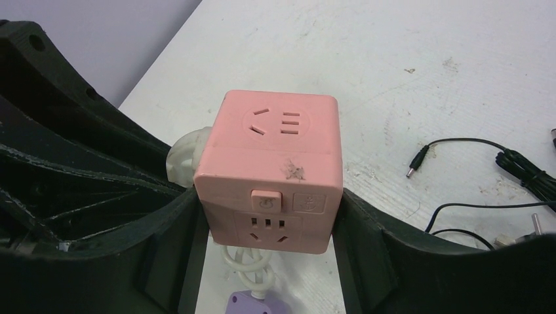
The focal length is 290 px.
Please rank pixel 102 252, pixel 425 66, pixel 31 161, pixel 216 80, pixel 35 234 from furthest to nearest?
pixel 216 80
pixel 425 66
pixel 35 234
pixel 31 161
pixel 102 252

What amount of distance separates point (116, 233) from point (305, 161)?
69 millimetres

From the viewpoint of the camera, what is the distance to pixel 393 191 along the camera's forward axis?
0.908 ft

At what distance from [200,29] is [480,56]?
448 millimetres

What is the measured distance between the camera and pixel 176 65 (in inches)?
20.68

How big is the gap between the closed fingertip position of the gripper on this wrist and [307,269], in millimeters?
173

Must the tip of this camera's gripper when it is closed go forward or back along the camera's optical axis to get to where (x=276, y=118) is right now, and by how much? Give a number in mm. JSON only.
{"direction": "back", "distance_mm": 21}

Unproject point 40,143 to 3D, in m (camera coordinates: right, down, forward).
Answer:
(-0.102, -0.006, 0.122)

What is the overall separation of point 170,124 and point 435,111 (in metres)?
0.38

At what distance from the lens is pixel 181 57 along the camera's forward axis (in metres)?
0.53

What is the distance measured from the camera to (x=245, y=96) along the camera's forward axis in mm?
139

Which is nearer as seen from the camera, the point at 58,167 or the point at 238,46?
the point at 58,167

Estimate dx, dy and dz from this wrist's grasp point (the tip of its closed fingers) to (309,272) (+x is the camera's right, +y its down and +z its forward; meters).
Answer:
(0.037, 0.099, 0.137)

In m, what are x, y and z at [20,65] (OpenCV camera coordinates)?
(-0.116, -0.042, 0.128)

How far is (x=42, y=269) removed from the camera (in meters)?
0.04

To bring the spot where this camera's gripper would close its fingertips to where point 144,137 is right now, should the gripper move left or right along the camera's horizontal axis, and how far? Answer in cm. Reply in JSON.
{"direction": "left", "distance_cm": 7.3}

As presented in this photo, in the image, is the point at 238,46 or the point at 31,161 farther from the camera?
the point at 238,46

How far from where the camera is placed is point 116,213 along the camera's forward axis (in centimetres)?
15.8

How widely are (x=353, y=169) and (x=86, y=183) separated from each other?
0.24 meters

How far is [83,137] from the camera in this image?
0.15 m

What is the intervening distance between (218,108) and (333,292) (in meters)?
0.30

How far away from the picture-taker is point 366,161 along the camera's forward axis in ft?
0.98

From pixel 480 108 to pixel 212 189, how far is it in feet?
0.90

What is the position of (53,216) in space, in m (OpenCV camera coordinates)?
(-0.116, 0.031, 0.147)

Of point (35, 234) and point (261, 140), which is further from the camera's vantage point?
point (35, 234)

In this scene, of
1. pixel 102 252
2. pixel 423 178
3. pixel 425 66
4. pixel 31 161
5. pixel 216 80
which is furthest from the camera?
pixel 216 80

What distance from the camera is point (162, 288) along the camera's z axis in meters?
0.08
